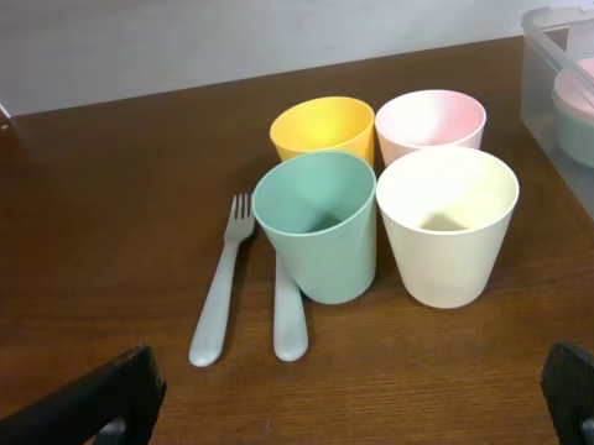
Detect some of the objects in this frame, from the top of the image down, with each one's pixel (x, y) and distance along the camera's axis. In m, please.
1. pink cup: [411, 121]; 0.316 m
2. yellow cup: [344, 124]; 0.330 m
3. green cup: [317, 211]; 0.294 m
4. white cup: [447, 211]; 0.277 m
5. gray fork: [207, 344]; 0.264 m

